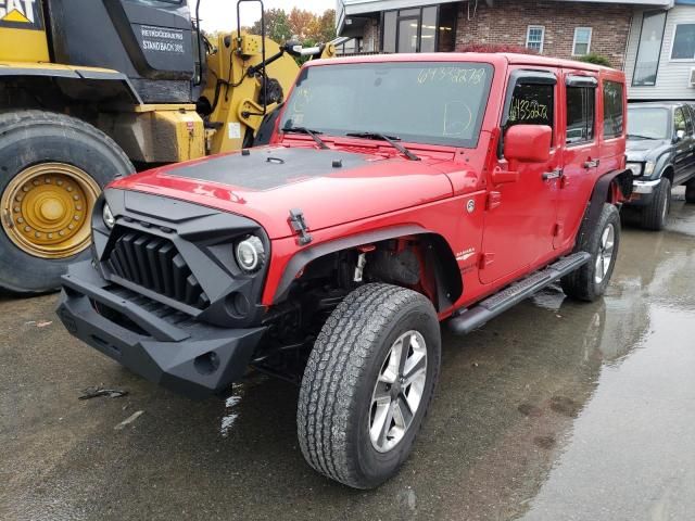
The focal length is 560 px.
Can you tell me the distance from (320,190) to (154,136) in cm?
354

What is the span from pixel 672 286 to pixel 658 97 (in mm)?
18206

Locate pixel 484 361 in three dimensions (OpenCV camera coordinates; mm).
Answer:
(951, 703, 3902)

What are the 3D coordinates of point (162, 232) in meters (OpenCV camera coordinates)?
(-0.79, -0.12, 2.40)

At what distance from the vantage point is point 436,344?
9.07ft

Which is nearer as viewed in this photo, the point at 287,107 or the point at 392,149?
the point at 392,149

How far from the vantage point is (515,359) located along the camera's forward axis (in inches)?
156

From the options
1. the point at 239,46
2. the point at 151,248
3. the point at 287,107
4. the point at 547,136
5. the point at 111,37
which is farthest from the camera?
the point at 239,46

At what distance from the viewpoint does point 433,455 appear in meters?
2.84

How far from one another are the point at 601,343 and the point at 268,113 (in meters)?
4.61

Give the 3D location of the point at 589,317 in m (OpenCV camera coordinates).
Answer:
(2.06, 0.49, 4.82)

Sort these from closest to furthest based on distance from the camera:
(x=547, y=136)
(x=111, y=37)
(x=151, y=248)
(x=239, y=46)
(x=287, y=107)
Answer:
(x=151, y=248), (x=547, y=136), (x=287, y=107), (x=111, y=37), (x=239, y=46)

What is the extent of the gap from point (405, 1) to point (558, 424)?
1952 cm

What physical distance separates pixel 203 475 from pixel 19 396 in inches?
54.6

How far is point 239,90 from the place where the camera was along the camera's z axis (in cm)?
682

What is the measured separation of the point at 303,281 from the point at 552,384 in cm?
197

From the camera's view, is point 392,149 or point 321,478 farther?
point 392,149

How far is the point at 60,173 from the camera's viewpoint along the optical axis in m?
4.63

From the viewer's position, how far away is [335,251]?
2.32 m

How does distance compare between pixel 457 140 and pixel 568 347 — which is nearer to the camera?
pixel 457 140

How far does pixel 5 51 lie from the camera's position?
444 centimetres

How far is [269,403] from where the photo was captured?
10.8ft

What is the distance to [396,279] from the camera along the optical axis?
2.94 metres
